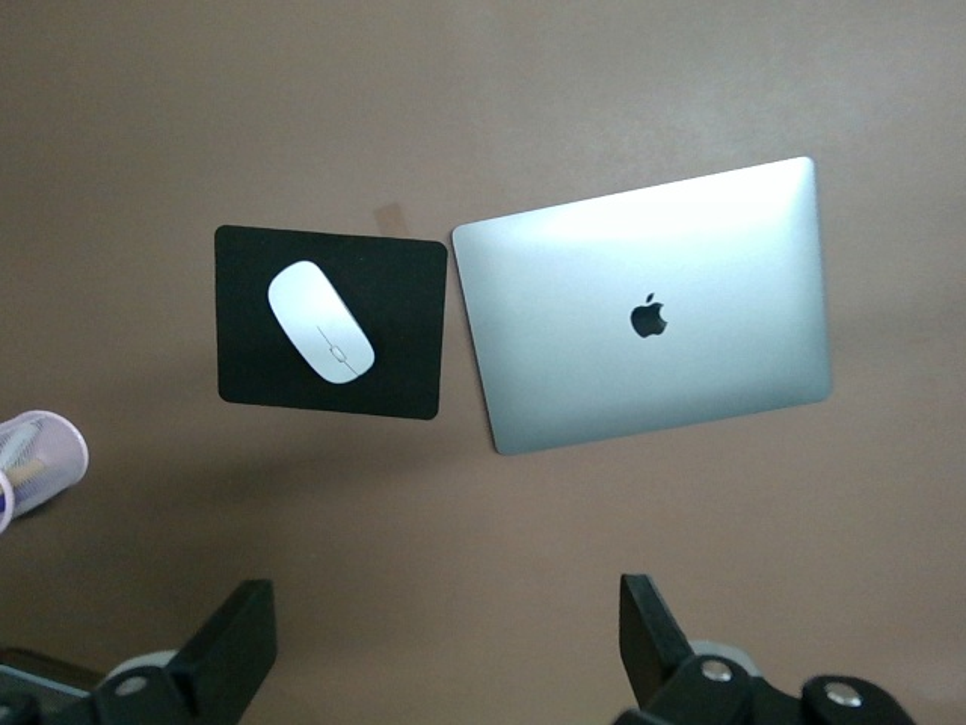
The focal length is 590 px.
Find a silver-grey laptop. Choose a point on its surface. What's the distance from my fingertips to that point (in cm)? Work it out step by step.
Where the fingertips would meet: at (451, 590), depth ≈ 16.4 cm
Silver-grey laptop: at (655, 308), depth ≈ 50.5 cm
Ahead = object depth - fingertip depth = 50.5 - 16.4 = 34.1 cm
Right of the fingertips ≈ 15.5 cm
Down from the fingertips ≈ -11.4 cm
Total distance = √(ahead² + right² + down²) = √(34.1² + 15.5² + (-11.4)²) = 39.2 cm
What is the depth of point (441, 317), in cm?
52.0
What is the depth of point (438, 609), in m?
0.587
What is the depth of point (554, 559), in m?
0.569
